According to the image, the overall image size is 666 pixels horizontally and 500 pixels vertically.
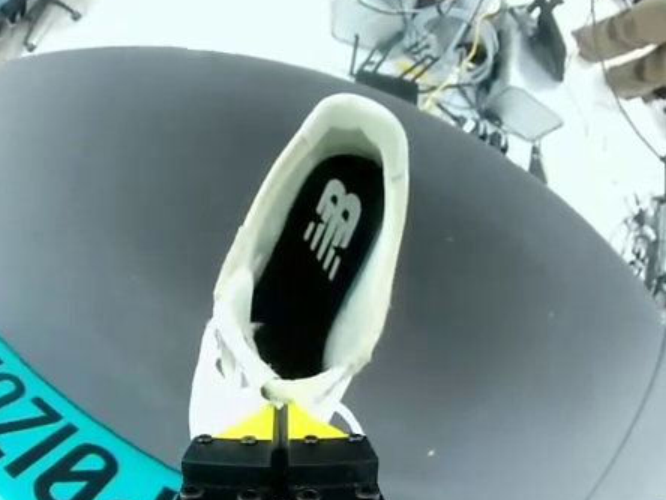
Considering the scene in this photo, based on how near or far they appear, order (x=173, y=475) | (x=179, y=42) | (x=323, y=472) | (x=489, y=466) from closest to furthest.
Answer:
(x=323, y=472), (x=173, y=475), (x=489, y=466), (x=179, y=42)

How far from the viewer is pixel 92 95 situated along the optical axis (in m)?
0.23

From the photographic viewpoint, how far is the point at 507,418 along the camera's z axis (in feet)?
0.80

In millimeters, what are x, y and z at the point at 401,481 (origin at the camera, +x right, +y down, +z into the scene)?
(75, 214, 239)

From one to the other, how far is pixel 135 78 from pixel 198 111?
0.09 m

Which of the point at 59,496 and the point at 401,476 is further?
the point at 401,476

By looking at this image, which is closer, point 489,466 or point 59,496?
point 59,496

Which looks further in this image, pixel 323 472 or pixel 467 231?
pixel 467 231

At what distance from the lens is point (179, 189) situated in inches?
9.30

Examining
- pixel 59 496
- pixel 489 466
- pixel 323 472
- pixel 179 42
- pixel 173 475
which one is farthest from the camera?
pixel 179 42

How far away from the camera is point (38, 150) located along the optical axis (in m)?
0.23

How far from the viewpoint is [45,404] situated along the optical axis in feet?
0.63

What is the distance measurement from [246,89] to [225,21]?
3.876ft

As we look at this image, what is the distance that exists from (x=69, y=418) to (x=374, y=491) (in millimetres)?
324

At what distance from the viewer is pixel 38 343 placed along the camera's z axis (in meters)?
0.22

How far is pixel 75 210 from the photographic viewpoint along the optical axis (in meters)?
0.23

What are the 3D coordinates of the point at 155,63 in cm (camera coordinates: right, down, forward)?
(-16.4, -19.3, 23.9)

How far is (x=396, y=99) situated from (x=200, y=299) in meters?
0.23

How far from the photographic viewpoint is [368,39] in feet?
2.73

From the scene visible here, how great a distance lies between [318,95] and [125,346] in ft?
0.91

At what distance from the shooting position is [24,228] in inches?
8.89

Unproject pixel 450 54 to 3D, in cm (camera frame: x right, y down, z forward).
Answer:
(40.7, -64.2, 84.8)

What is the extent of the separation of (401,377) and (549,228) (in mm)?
198
